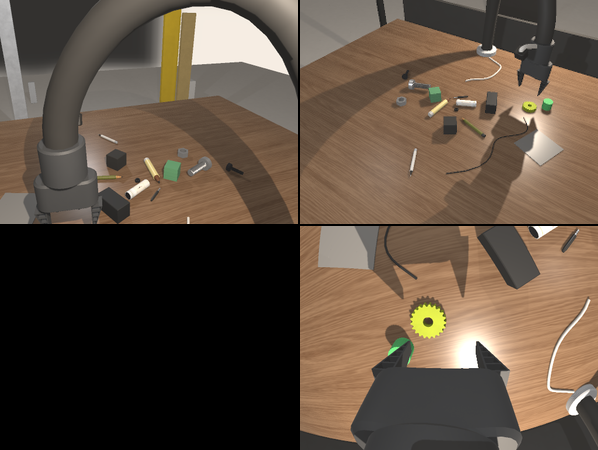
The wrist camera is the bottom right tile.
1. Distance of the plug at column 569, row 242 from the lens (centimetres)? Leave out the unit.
17.7
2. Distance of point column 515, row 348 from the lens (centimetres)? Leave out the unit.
25.9
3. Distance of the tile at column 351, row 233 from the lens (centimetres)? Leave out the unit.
18.0
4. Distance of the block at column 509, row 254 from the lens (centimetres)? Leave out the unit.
16.3
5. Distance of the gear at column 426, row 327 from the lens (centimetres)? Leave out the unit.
23.1
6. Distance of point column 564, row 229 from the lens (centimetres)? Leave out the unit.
17.5
